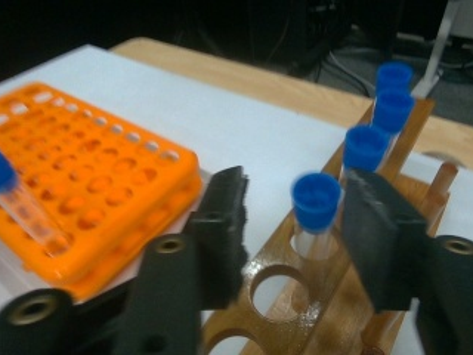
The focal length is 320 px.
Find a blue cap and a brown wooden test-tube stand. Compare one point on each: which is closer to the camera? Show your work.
Blue cap: at (317, 190), depth ≈ 9.0 cm
Brown wooden test-tube stand: at (331, 329), depth ≈ 18.1 cm
Compare the depths: 9.0 < 18.1
Closer: blue cap
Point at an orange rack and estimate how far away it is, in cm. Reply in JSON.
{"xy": [111, 179], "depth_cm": 22.9}
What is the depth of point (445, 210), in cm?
25.1
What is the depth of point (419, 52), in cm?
179.9
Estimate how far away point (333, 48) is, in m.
1.879
